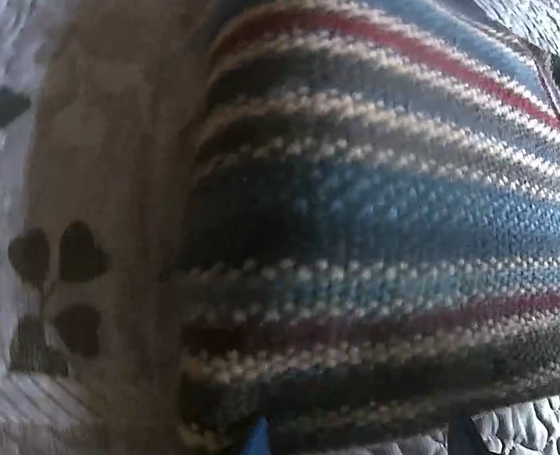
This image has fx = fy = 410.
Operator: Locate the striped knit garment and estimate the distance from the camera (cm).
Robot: (398, 211), 10.6 cm
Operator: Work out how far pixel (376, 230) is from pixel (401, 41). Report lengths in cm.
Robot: 6.9 cm
